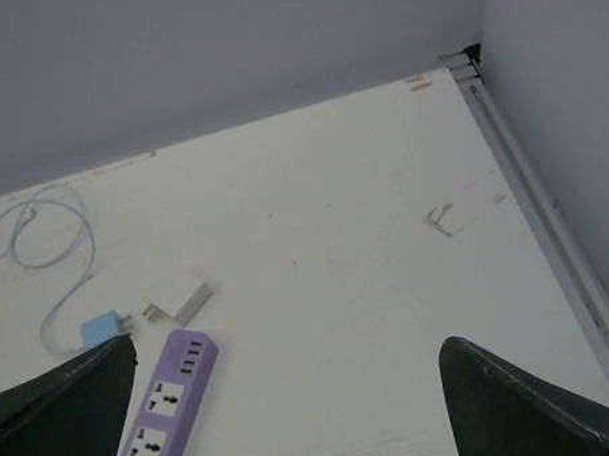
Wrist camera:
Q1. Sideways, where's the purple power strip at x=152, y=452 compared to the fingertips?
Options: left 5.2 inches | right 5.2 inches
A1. left 5.2 inches

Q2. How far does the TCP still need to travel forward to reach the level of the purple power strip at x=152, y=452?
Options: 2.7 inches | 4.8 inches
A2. 4.8 inches

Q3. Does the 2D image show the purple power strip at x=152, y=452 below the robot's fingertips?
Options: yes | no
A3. yes

